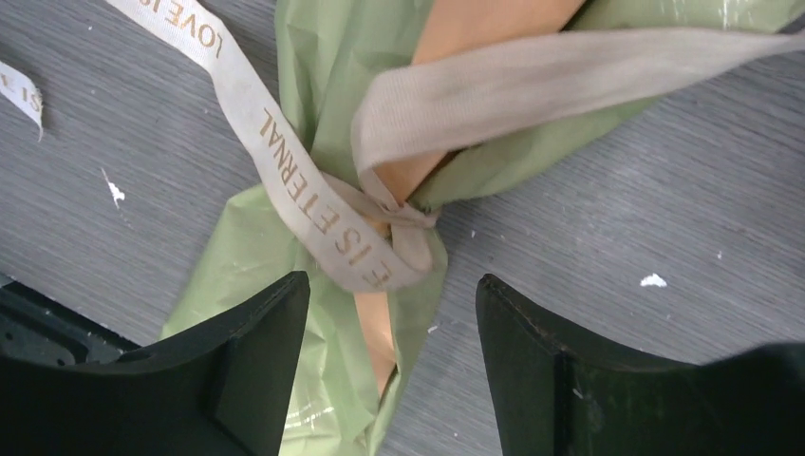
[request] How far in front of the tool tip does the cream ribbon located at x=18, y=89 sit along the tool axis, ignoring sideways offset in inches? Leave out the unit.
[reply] 4.5
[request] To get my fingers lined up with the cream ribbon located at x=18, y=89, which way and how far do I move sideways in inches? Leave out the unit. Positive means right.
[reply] -7.7
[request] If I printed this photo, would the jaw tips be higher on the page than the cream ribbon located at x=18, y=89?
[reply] no
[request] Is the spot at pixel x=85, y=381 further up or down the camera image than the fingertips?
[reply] down
